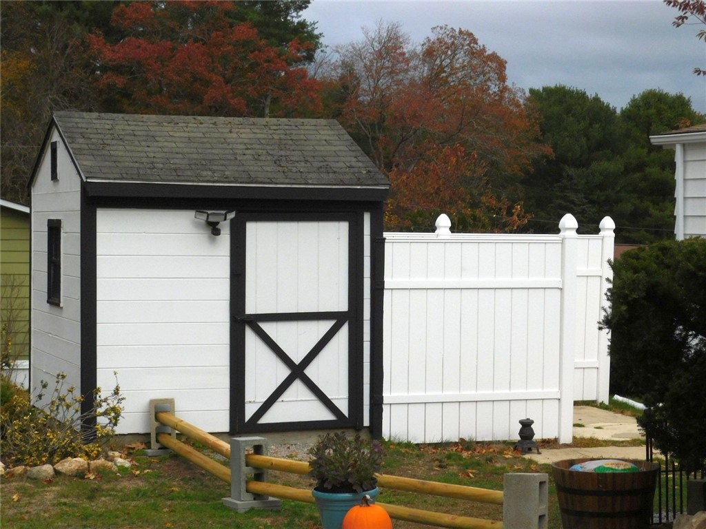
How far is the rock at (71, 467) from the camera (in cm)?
1195.0
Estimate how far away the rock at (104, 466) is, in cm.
1198.0
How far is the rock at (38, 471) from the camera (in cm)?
1170.0
